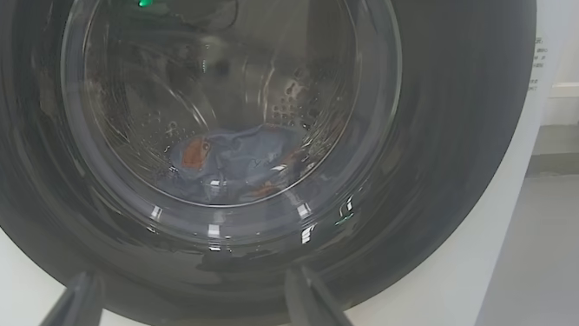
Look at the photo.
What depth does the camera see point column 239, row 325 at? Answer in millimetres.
445 mm
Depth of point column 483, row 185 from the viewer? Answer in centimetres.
42.5 cm
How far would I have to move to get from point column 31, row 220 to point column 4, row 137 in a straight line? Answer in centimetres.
8.2 cm
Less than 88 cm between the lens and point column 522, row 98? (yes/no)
yes
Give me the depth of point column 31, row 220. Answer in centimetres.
36.3 cm
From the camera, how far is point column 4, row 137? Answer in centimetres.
33.3 cm
